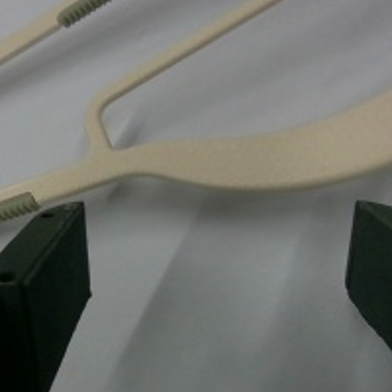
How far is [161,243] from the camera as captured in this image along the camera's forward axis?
0.433ft

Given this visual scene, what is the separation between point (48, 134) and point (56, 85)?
0.081ft

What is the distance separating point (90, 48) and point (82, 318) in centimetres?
11.3

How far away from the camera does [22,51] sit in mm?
190

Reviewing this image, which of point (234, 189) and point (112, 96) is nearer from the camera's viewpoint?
point (234, 189)

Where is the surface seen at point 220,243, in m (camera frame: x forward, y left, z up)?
(0.127, -0.007, -0.014)

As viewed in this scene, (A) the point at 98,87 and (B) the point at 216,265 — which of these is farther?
(A) the point at 98,87

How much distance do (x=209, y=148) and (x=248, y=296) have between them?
0.043m

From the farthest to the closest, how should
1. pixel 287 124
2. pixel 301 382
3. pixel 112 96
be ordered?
pixel 112 96 > pixel 287 124 > pixel 301 382

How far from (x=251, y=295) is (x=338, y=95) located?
7.1cm

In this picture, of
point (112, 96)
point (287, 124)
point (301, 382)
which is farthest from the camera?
point (112, 96)

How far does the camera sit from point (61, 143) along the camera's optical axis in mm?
160

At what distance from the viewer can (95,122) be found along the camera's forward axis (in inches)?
6.19

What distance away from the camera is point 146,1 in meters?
0.184

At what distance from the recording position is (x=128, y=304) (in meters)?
0.127

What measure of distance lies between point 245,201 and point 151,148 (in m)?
0.034

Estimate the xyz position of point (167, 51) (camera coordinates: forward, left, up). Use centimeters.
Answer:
(16.2, 1.1, 5.5)

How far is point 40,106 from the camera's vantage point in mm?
173

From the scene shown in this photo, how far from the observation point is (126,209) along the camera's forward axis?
14.0 cm

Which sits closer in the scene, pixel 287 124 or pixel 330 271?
pixel 330 271

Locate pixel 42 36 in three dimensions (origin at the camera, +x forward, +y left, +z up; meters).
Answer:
(0.187, 0.068, 0.071)

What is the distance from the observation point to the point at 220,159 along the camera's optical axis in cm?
12.2

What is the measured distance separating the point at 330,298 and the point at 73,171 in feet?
0.290
